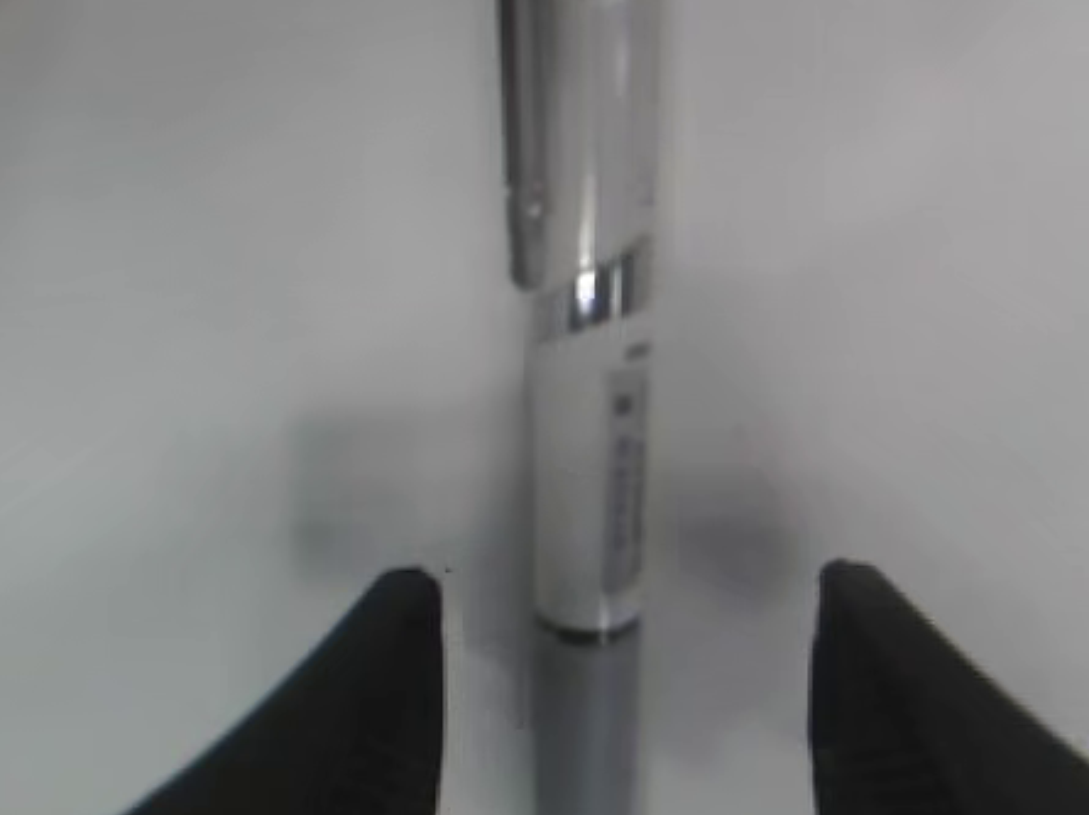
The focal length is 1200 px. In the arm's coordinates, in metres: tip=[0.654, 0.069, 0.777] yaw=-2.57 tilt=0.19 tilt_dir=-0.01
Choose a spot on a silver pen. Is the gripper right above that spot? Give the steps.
Silver pen: pixel (581, 402)
Going straight down, the gripper lands at: (636, 619)
Error right in the picture ≈ -0.006 m
Error up in the picture ≈ 0.024 m
Picture right, in the arm's axes = (cos(yaw), sin(yaw)) = (cos(-2.57), sin(-2.57)) = (-0.841, -0.541)
Picture up, in the arm's axes = (-sin(yaw), cos(yaw)) = (0.541, -0.841)
Move = error right × picture right + error up × picture up = -0.006 × (-0.841, -0.541) + 0.024 × (0.541, -0.841) = (0.018, -0.017) m
New position = tip + move = (0.654, 0.069) + (0.018, -0.017) = (0.672, 0.052) m
Distance to move = √(0.018² + (-0.017)²) = 0.025 m
Lined up (within 0.02 m)? 0.025 ≥ 0.02, so no
